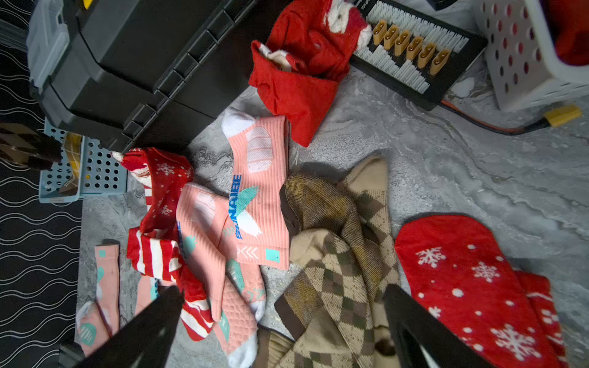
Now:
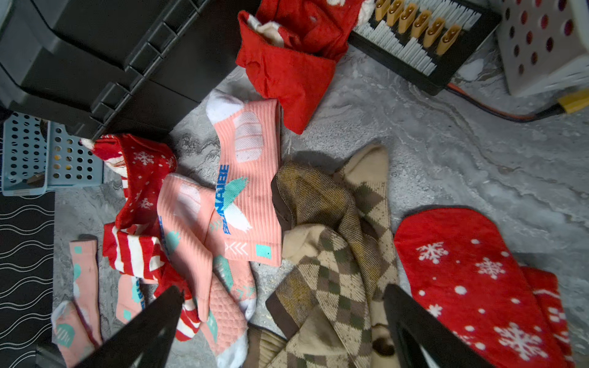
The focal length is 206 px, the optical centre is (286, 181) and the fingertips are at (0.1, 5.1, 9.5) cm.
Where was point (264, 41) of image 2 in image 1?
[274, 66]
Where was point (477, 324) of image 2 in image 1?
[474, 325]
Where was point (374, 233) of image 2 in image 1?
[375, 238]
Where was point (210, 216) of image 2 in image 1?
[224, 222]
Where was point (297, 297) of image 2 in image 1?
[303, 299]
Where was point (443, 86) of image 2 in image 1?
[437, 102]
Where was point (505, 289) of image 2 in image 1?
[500, 292]
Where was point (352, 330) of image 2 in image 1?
[355, 330]
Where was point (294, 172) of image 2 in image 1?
[301, 181]
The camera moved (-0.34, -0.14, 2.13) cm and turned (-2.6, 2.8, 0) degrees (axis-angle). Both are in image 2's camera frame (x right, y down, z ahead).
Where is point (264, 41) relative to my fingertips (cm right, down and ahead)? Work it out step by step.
In image 1: (274, 66)
Lens distortion: small
Without the rotation = (274, 66) rotated by (2.6, -2.8, 0) degrees = (263, 53)
Shift in y = 53 - 41 = 12 px
Pixels from centre = 53 - 181 = -128 px
Depth = (focal length · move down - pixels from centre · move ahead) / shift = (206 · (-0.14) - (-128) · 2.13) / 12 = (-28.84 - (-272.64)) / 12 = 243.8 / 12 = 20.3 cm
Right of the camera ≈ -2.1 cm
Down from the camera ≈ -12.9 cm
Offset = (right, down, depth) - fingertips = (-2.1, -12.9, 20.3) - (0.1, 5.1, 9.5) = (-2.2, -18.0, 10.8) cm
Between the fingers? no
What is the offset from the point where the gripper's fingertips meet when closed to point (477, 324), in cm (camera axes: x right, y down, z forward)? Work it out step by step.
In image 1: (474, 325)
Lens distortion: small
Without the rotation = (474, 325) rotated by (2.6, -2.8, 0) degrees = (451, 306)
Shift in x = 451 - 477 = -26 px
Pixels from centre = 451 - 286 = 165 px
Depth = (focal length · move right - pixels from centre · move ahead) / shift = (206 · (-0.34) - 165 · 2.13) / (-26) = (-70.04 - 351.45) / (-26) = -421.49 / (-26) = 16.2 cm
Right of the camera ≈ 15.1 cm
Down from the camera ≈ 10.5 cm
Offset = (right, down, depth) - fingertips = (15.1, 10.5, 16.2) - (0.1, 5.1, 9.5) = (15.0, 5.4, 6.7) cm
Between the fingers? no
